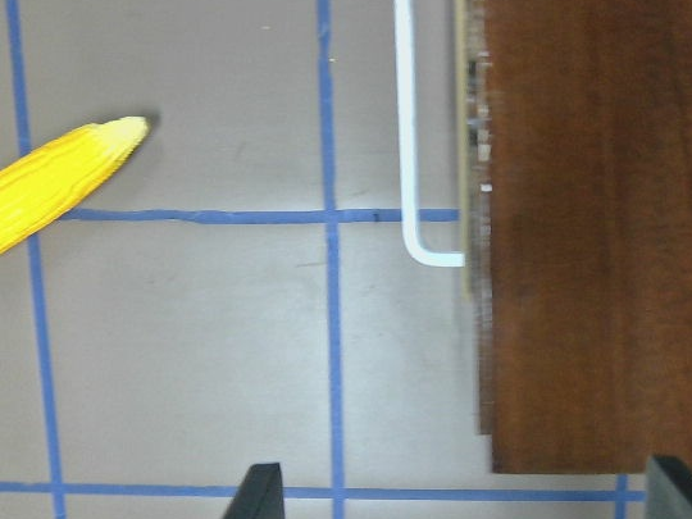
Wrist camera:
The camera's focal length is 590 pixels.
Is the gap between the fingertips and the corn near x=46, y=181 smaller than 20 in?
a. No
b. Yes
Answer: b
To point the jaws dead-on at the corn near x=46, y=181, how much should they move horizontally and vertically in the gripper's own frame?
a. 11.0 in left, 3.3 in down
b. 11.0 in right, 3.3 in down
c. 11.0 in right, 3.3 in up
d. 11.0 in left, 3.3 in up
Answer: d
